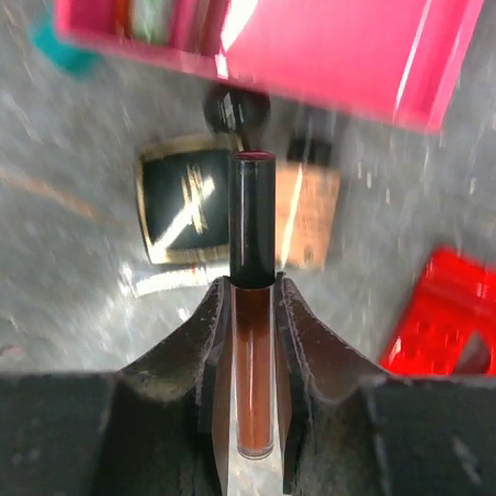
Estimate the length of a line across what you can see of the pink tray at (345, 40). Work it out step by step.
Actual size ≈ 15.0 cm
Edge pixels: (100, 50), (465, 50)
Apparent size = 465 - 100 = 365 px
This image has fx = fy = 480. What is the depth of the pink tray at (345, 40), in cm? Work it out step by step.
Distance from the camera = focal length * actual size / apparent size = 480 * 15.0 / 365 = 19.7 cm
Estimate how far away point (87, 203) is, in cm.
28.5
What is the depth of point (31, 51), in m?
0.284
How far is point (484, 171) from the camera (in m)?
0.257
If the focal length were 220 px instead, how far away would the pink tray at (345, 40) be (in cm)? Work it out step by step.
Distance from the camera = focal length * actual size / apparent size = 220 * 15.0 / 365 = 9.0 cm
